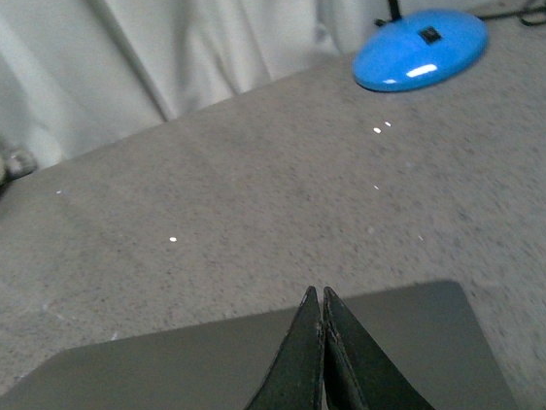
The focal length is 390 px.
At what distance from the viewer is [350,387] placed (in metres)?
0.071

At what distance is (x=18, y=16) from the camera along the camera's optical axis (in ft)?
1.526

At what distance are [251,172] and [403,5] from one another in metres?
0.269

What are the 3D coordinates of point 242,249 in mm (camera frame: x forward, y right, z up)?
(317, -25, -36)

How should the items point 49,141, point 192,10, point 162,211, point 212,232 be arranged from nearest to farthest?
point 212,232 < point 162,211 < point 192,10 < point 49,141

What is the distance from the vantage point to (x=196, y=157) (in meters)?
0.460

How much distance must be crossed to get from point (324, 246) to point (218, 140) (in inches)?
9.33

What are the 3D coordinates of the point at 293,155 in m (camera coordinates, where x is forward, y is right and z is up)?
(0.379, 0.021, 0.048)

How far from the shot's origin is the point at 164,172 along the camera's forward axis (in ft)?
1.536

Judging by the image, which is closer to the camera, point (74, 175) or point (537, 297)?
point (537, 297)

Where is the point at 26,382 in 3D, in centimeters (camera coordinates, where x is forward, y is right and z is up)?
(31.2, -20.0, -14.4)

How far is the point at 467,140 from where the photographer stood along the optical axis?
296 mm

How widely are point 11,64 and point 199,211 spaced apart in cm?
36.3

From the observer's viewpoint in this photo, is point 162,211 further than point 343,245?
Yes

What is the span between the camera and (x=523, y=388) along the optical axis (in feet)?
0.562

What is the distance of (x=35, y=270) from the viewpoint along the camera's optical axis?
437mm

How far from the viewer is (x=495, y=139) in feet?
0.932

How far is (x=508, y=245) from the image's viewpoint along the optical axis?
0.222 meters

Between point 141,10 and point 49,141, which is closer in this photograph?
point 141,10

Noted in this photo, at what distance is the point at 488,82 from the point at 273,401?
0.358 m

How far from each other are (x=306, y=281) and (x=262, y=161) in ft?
0.533

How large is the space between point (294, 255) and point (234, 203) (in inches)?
3.94

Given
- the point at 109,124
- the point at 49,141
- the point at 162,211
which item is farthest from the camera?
the point at 49,141
